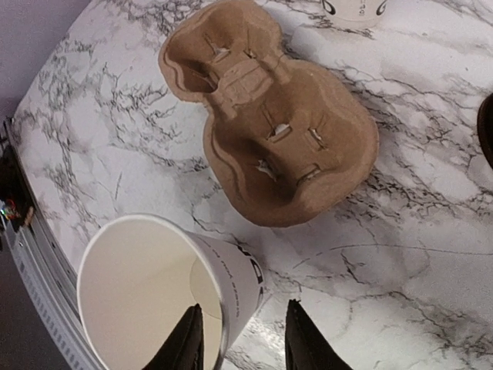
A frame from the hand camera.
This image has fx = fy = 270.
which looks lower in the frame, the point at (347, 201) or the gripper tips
the gripper tips
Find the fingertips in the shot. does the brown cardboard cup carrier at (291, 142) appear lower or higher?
higher
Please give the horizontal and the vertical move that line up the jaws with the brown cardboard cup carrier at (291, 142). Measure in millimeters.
40 mm to the right, 26 mm up
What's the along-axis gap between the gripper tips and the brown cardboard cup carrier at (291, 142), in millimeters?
137 mm
